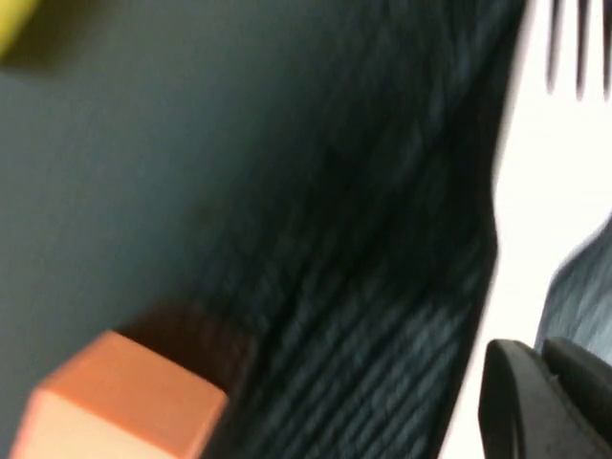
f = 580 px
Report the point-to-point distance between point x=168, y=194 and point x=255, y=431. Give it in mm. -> ~76 millimeters.
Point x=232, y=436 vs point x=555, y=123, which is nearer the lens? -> Point x=555, y=123.
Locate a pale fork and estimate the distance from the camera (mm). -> x=546, y=191, 153 millimeters
